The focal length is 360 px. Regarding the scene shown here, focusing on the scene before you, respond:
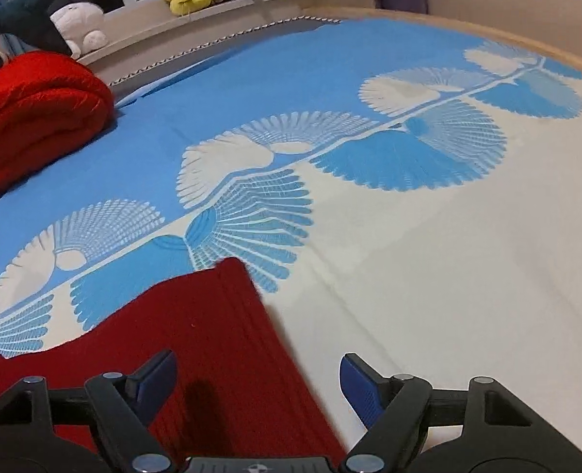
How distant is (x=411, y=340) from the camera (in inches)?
8.84

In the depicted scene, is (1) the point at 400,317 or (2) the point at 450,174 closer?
(1) the point at 400,317

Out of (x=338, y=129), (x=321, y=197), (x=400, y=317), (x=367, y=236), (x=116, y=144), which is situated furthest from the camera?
(x=116, y=144)

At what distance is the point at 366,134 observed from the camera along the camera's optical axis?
0.448 metres

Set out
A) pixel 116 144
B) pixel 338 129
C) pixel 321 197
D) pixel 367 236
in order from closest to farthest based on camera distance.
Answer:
pixel 367 236 < pixel 321 197 < pixel 338 129 < pixel 116 144

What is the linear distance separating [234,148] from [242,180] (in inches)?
3.66

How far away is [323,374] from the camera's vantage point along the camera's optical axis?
21.8 centimetres

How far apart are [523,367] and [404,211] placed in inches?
6.85

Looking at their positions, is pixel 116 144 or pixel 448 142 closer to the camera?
pixel 448 142

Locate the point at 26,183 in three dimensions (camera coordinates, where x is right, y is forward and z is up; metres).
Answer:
(-0.560, 0.633, 0.130)

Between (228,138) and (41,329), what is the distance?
358mm

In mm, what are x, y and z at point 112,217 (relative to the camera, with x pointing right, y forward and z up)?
(-225, 426, 28)

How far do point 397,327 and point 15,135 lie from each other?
30.00 inches

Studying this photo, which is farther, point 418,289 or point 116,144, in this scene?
point 116,144

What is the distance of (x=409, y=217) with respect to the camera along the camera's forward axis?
1.032ft

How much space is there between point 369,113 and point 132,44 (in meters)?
0.976

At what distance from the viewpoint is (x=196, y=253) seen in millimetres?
335

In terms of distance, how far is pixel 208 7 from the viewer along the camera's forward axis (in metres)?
1.126

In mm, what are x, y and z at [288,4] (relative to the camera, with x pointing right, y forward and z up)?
(12, 1253, 931)

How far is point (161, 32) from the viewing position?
1.079m

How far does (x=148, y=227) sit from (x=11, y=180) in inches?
20.03

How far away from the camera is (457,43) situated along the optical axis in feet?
2.343

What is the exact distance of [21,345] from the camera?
287 mm
